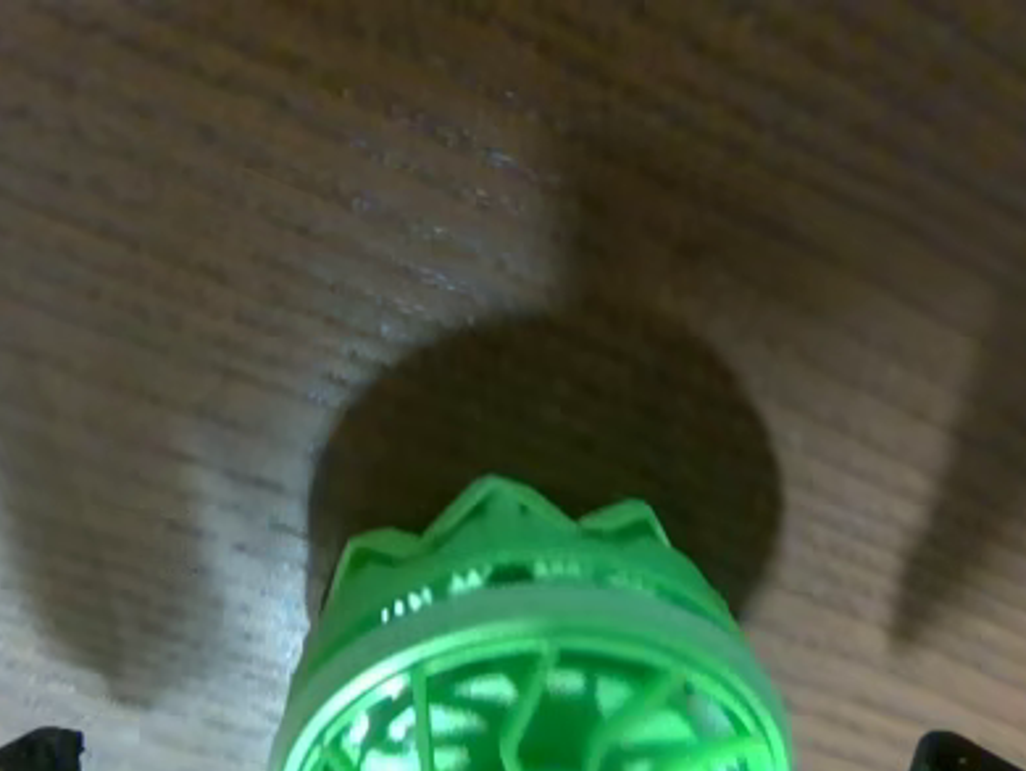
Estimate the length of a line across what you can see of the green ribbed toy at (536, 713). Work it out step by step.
True size ~ 4.5 cm
Edges: (288, 713), (782, 713)
Size in the image = 782 - 288 = 494 px
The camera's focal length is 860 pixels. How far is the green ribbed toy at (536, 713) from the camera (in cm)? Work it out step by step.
Depth = focal length * true size / size in the image = 860 * 4.5 / 494 = 7.8 cm
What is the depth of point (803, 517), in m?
0.097
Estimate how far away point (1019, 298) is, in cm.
8.4
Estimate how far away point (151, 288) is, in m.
0.081
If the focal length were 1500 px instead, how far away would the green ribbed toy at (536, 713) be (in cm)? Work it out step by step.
Depth = focal length * true size / size in the image = 1500 * 4.5 / 494 = 13.7 cm
